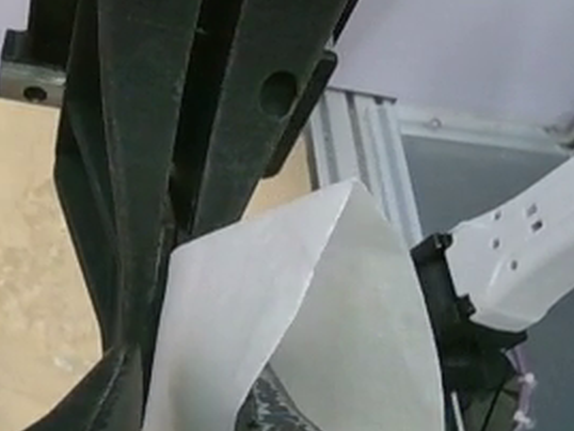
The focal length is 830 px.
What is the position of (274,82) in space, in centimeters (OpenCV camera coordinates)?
(-0.3, -2.7, 16.6)

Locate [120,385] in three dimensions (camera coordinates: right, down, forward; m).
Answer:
(-0.024, 0.024, 0.118)

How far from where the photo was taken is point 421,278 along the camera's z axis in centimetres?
54.8

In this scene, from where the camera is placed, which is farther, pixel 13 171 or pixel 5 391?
pixel 13 171

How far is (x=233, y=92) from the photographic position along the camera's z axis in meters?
0.16

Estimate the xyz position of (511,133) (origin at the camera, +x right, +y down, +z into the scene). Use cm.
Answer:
(22.6, -8.3, 85.8)

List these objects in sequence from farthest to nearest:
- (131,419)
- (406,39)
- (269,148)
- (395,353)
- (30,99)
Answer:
(406,39), (30,99), (269,148), (395,353), (131,419)

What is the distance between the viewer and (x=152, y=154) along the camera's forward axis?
162mm

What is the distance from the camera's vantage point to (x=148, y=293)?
16.6cm

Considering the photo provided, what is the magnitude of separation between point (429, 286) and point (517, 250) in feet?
0.23

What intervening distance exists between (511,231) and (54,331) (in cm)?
32.0

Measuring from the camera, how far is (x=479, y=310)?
503mm

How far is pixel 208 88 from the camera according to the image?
165 millimetres

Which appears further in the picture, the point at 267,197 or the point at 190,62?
the point at 267,197

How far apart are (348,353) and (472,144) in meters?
0.72

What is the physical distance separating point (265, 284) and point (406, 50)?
2.245ft

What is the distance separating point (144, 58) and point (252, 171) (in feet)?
0.10

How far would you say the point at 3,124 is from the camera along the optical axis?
26.69 inches

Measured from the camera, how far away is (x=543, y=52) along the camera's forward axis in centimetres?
80.0

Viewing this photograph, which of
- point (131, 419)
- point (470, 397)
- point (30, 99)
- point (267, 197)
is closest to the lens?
point (131, 419)

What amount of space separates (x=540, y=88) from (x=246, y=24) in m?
0.73

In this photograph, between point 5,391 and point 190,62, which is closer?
point 190,62

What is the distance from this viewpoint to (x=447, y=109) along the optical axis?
0.85 meters
